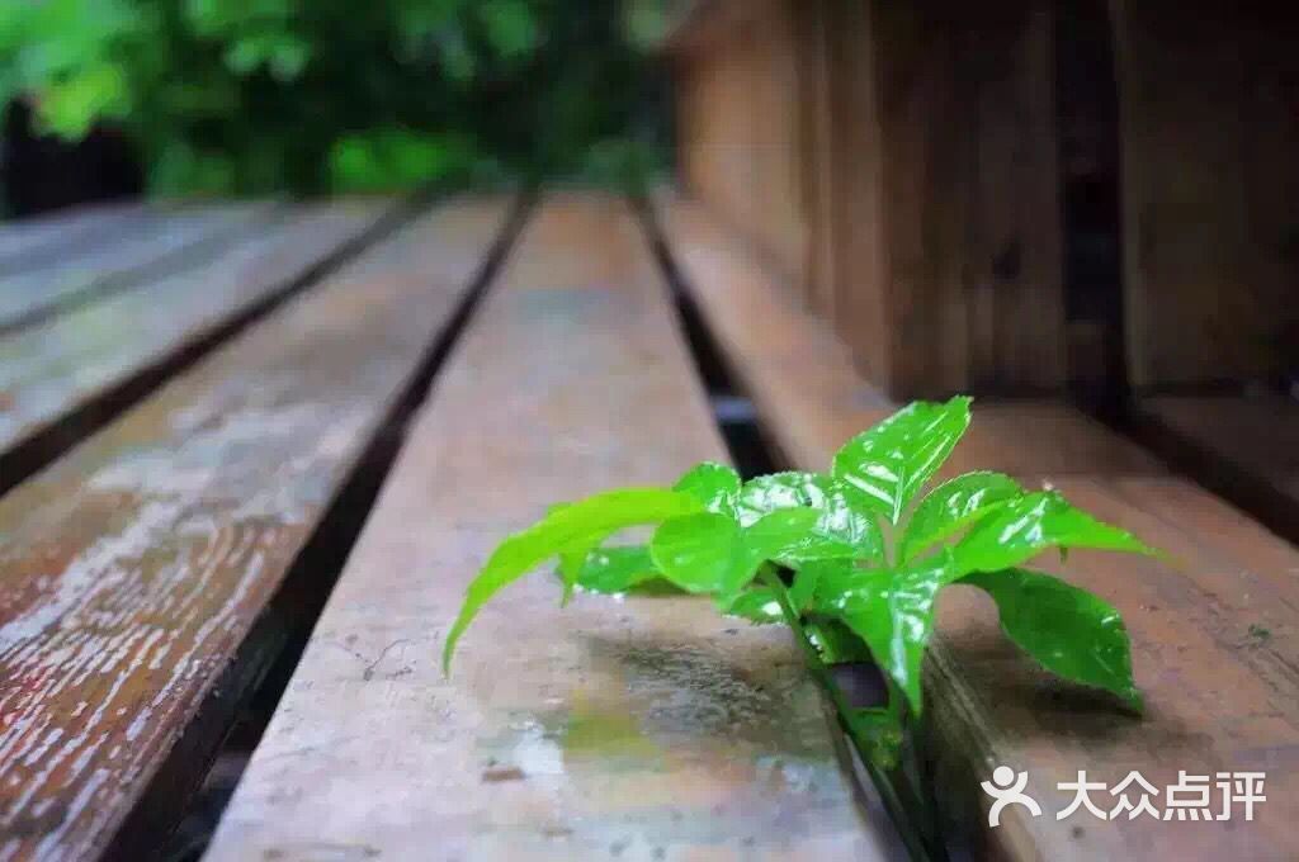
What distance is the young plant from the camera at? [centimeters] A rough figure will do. From the viewpoint of this photo, the young plant is 43 cm away.
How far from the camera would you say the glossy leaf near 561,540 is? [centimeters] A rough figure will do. From the lens, the glossy leaf near 561,540 is about 43 cm away.
